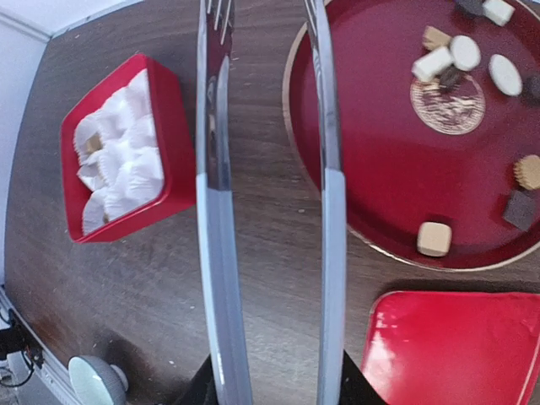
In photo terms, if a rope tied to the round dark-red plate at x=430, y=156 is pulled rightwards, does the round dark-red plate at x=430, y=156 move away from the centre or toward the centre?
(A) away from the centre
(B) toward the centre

A

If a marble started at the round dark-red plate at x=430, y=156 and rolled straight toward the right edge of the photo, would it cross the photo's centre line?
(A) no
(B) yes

A

